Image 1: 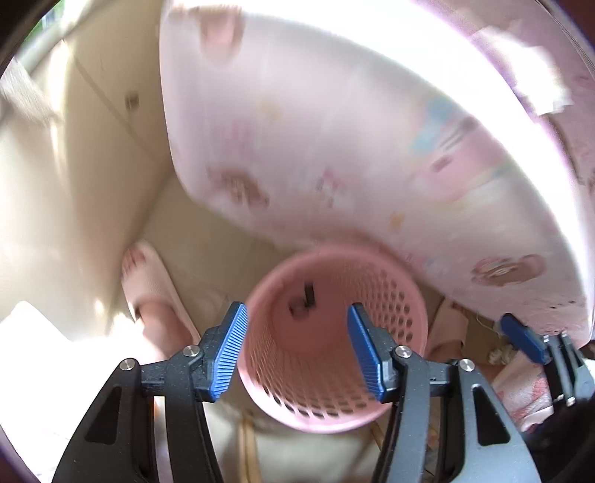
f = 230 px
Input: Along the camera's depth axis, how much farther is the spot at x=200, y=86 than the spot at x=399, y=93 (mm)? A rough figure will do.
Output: 30 mm
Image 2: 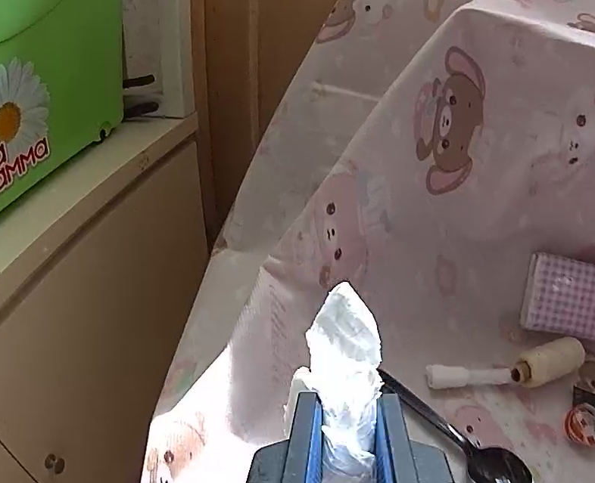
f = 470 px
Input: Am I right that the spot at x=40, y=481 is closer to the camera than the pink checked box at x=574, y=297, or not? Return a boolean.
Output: False
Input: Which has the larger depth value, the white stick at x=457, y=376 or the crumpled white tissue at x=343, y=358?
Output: The white stick
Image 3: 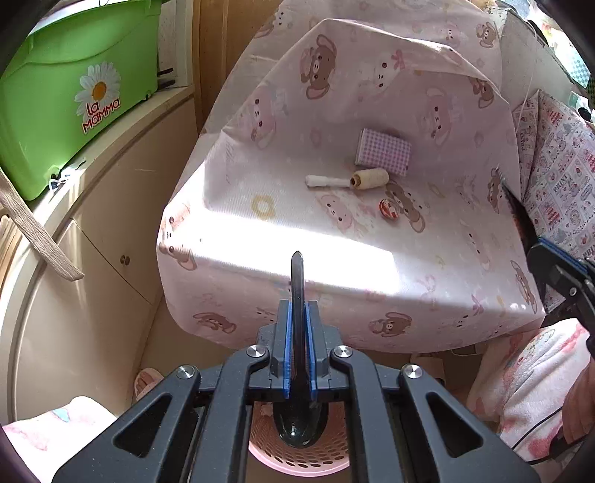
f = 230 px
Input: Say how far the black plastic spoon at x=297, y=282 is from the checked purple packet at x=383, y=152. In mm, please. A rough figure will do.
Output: 231 mm
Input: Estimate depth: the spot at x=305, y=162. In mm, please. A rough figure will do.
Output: 279 mm
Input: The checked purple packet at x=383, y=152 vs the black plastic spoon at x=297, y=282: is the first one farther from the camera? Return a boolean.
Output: True
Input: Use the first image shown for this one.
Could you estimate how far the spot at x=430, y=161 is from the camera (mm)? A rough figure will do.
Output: 83 mm
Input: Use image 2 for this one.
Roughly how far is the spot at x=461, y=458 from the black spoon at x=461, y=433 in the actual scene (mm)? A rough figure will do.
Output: 17 mm
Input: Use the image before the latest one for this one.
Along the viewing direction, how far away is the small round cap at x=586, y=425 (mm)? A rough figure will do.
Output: 212 mm
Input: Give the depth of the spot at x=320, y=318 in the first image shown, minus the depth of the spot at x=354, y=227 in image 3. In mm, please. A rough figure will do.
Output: 220 mm
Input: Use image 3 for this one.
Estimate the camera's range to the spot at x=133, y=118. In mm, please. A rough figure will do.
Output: 300 mm
